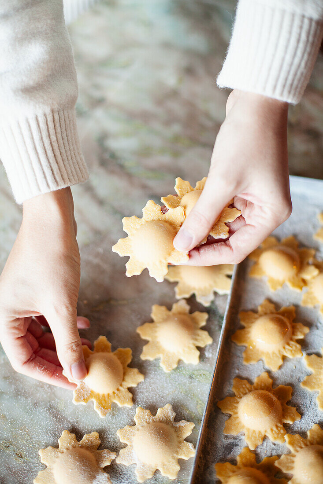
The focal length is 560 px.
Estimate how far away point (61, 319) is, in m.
0.464
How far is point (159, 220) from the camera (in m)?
0.509
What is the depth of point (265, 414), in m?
0.493
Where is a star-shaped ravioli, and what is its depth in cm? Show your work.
Position in the image: (152, 241)
Endpoints: (137, 274), (171, 208)
Size in pixels = √((171 - 137)² + (274 - 208)²) = 74 px
True size ≈ 6.6 cm
Depth = focal length · true size / size in pixels = 560 · 6.6 / 74 = 49.9 cm
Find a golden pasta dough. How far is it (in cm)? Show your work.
Position in the image: (258, 410)
Endpoints: (221, 409), (298, 413)
Size in pixels = √((298 - 221)² + (413 - 409)²) = 77 px
True size ≈ 6.9 cm
Depth = focal length · true size / size in pixels = 560 · 6.9 / 77 = 50.2 cm
